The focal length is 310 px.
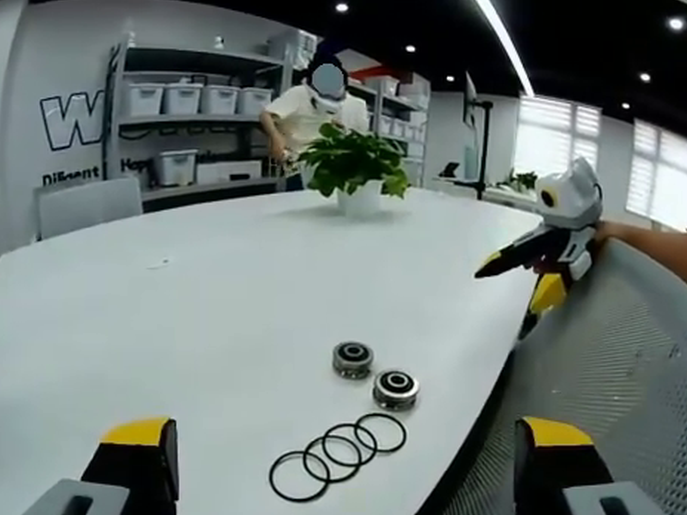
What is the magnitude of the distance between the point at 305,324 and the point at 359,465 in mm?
211

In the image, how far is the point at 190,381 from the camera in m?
0.266

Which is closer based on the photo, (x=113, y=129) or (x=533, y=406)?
(x=533, y=406)

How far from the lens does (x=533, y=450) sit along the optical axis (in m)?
0.069

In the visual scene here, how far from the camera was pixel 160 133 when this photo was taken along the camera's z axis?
224.4 centimetres

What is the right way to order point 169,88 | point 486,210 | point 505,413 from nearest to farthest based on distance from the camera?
point 505,413 → point 486,210 → point 169,88

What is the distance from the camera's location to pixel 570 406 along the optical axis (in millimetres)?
179

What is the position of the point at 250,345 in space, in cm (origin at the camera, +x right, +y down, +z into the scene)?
(-10.6, 9.8, 33.4)

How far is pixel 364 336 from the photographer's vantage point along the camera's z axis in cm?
36.7

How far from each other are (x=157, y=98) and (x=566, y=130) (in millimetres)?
5817

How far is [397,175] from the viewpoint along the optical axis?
984 millimetres

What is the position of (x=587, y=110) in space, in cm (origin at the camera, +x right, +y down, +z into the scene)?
(419.4, -270.7, 378.9)

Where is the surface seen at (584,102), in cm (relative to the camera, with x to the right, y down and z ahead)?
(408.4, -280.0, 372.0)

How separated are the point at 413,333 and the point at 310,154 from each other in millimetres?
746

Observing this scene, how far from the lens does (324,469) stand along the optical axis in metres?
0.191

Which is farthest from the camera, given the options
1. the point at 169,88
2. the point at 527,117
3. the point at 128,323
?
the point at 527,117

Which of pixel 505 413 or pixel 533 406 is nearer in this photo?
pixel 533 406

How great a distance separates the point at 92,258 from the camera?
1.870 feet

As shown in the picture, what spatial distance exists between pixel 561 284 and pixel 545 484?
0.862 feet

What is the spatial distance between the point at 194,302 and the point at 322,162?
2.241 ft

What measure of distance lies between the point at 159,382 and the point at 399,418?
0.772 ft

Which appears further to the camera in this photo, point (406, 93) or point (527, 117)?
point (527, 117)

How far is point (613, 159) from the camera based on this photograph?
366.0cm
